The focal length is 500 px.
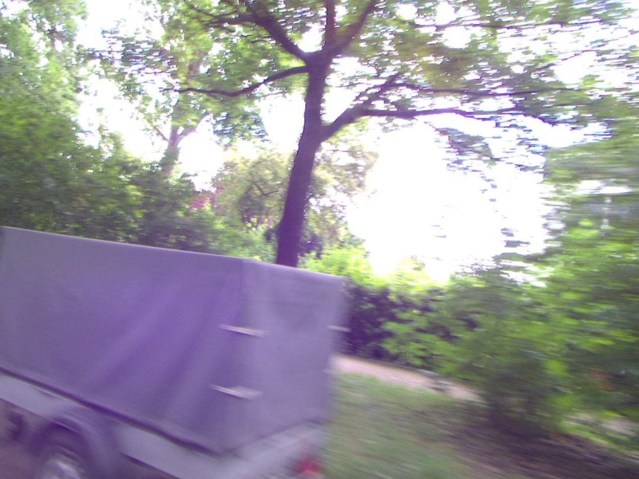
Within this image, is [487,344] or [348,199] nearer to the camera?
[487,344]

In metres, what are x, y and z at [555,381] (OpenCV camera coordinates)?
(2.43, 1.42, 5.34)

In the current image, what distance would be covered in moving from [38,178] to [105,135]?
193 inches

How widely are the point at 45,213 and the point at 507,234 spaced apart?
250 inches

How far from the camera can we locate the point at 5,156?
23.5 feet

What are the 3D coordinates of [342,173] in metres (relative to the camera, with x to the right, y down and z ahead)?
(0.76, -2.14, 17.49)

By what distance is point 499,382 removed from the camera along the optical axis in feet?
19.2

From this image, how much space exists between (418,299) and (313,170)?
17.0ft

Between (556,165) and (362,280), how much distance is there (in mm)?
8063

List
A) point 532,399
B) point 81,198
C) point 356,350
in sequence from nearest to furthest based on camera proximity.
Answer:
point 532,399, point 81,198, point 356,350

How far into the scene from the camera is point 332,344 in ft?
10.2

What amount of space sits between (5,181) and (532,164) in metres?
6.58

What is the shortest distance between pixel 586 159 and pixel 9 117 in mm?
7114

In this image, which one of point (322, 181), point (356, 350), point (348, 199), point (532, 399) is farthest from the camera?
point (348, 199)

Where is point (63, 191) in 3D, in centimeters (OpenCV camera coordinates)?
(-399, -73, 753)

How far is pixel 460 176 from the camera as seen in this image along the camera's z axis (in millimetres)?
10759

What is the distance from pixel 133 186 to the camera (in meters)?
6.65

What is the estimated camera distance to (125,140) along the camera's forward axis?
1196 centimetres

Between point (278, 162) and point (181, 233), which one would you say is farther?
point (278, 162)

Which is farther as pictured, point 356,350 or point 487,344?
point 356,350

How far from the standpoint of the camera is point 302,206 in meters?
7.17

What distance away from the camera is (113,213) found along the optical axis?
757 centimetres

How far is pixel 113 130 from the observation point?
37.9 ft
